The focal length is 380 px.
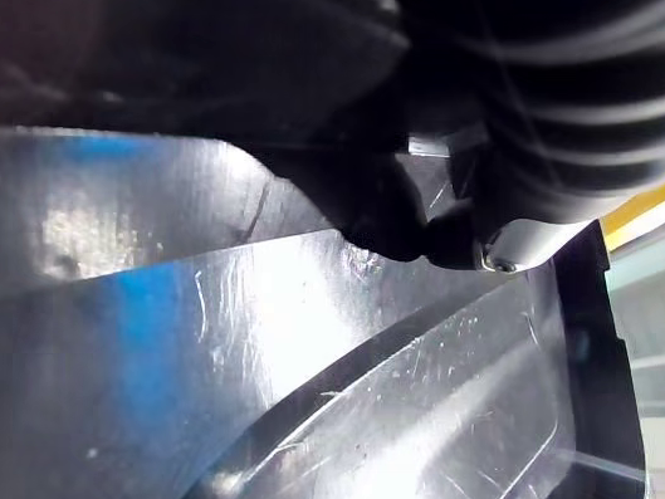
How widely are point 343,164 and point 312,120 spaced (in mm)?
17

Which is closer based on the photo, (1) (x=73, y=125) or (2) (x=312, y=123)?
(1) (x=73, y=125)

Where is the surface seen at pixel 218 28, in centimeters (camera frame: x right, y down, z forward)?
(-2.2, -4.3, 7.7)

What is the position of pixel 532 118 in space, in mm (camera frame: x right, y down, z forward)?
(35, -23, 67)

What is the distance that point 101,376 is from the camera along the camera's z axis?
0.211 feet

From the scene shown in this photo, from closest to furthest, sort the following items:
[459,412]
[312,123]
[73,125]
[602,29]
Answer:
1. [602,29]
2. [73,125]
3. [312,123]
4. [459,412]

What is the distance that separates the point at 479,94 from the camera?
69 millimetres

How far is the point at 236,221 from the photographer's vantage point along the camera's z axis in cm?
8.4

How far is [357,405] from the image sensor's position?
10.1 centimetres

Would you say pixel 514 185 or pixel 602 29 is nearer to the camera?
pixel 602 29

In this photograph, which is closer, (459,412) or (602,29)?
(602,29)

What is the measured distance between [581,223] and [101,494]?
0.353 ft

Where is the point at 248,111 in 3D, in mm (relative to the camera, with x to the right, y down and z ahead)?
(-18, -29, 83)

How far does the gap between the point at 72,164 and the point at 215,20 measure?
0.122 ft

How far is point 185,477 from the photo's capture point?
0.232 feet

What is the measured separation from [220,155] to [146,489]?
2.59 inches

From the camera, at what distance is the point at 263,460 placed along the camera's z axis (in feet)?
0.265

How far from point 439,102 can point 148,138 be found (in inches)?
2.81

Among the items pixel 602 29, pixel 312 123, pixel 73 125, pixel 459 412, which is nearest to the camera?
pixel 602 29

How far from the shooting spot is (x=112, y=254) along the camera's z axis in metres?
0.068

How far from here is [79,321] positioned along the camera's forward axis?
64 millimetres

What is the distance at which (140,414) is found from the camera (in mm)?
67
